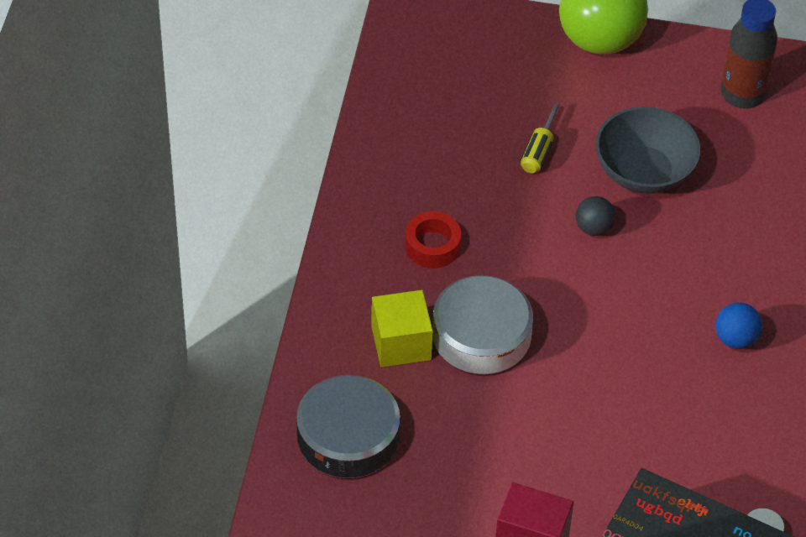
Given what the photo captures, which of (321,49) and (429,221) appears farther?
(321,49)

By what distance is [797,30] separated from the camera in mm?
3376

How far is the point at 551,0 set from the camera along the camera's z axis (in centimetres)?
340.1

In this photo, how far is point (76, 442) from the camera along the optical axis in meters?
2.48

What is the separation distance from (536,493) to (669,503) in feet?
0.64

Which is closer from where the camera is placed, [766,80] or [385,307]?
[385,307]

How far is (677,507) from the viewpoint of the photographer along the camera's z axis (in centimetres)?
200.7

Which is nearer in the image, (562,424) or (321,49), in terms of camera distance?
(562,424)

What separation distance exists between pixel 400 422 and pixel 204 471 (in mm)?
853

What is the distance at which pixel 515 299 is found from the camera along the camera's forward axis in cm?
215.7

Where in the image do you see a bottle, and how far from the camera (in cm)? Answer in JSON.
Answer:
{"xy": [750, 55], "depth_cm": 228.3}

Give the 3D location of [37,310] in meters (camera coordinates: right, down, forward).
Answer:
(-0.321, 0.037, 2.228)

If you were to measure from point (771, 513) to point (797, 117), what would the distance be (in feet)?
1.46

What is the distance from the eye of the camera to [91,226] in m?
2.39

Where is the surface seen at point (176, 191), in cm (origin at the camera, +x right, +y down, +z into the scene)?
(-28.4, -9.7, 318.7)

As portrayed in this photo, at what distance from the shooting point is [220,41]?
131.62 inches

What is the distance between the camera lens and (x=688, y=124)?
2282 millimetres

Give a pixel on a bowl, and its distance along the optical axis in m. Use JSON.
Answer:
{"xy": [647, 149], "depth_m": 2.302}

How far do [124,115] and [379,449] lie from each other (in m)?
0.55
